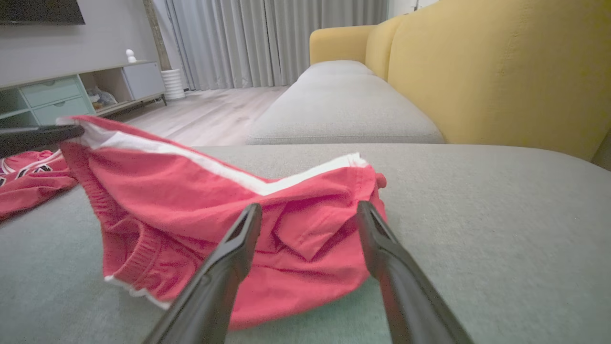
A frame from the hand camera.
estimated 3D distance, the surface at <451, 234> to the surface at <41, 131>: 37.7 cm.
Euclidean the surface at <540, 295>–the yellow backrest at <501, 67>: 49.5 cm.
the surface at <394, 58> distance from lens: 129.0 cm.
